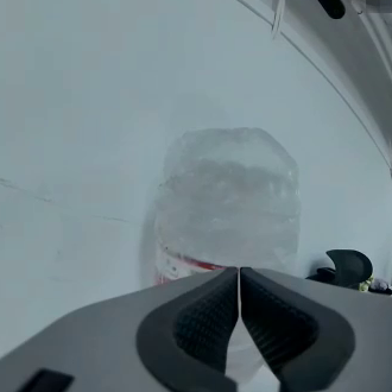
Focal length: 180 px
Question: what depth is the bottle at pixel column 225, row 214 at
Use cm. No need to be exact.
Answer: 22

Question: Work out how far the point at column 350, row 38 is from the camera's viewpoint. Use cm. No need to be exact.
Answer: 95

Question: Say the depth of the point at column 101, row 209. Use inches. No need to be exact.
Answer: 15

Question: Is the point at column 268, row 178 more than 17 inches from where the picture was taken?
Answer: nope

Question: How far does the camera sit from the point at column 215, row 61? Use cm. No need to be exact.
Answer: 48

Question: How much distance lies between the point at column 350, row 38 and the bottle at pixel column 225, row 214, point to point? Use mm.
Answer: 2249

